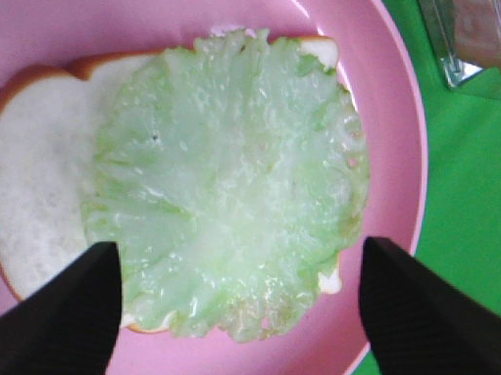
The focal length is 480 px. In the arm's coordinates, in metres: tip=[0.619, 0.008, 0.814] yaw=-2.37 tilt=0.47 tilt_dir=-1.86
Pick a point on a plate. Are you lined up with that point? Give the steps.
Plate: at (18, 1)
Where the gripper would land: (173, 216)
Error right in the image ≈ -0.046 m
Error up in the image ≈ 0.071 m
Image right, in the arm's axes = (cos(yaw), sin(yaw)) = (cos(-2.37), sin(-2.37)) = (-0.717, -0.697)
Image up, in the arm's axes = (-sin(yaw), cos(yaw)) = (0.697, -0.717)
Move = error right × image right + error up × image up = -0.046 × (-0.717, -0.697) + 0.071 × (0.697, -0.717) = (0.082, -0.019) m
Goal = tip + move = (0.619, 0.008) + (0.082, -0.019) = (0.701, -0.011) m
Length of the move = √(0.082² + (-0.019)²) = 0.084 m
Lined up (within 0.02 m)? 0.084 ≥ 0.02, so no
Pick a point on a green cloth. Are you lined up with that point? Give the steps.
Green cloth: at (488, 234)
Where the gripper would land: (173, 216)
Error right in the image ≈ 0.196 m
Error up in the image ≈ -0.038 m
Image right, in the arm's axes = (cos(yaw), sin(yaw)) = (cos(-2.37), sin(-2.37)) = (-0.717, -0.697)
Image up, in the arm's axes = (-sin(yaw), cos(yaw)) = (0.697, -0.717)
Move = error right × image right + error up × image up = 0.196 × (-0.717, -0.697) + (-0.038) × (0.697, -0.717) = (-0.167, -0.109) m
Goal = tip + move = (0.619, 0.008) + (-0.167, -0.109) = (0.452, -0.101) m
Length of the move = √((-0.167)² + (-0.109)²) = 0.199 m
Lined up (within 0.02 m)? 0.199 ≥ 0.02, so no
